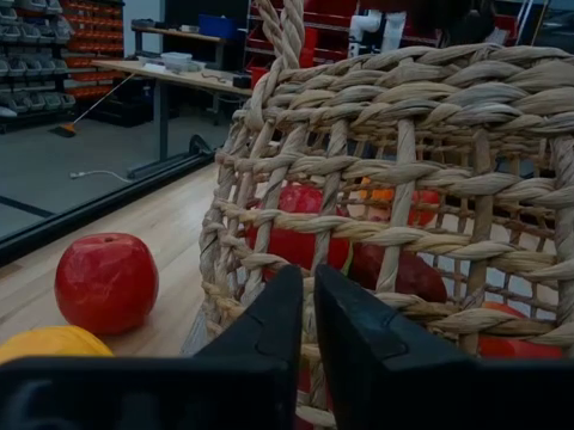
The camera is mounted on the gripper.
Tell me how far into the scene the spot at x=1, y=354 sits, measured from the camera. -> About 21 centimeters.
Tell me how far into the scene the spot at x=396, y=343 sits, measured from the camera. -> About 6 centimeters.
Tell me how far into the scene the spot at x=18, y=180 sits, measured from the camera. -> About 232 centimeters.
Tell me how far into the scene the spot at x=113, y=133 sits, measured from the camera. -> About 358 centimeters.
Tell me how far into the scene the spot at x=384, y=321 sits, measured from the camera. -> About 7 centimeters.
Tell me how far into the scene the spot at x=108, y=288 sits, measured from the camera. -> About 29 centimeters.
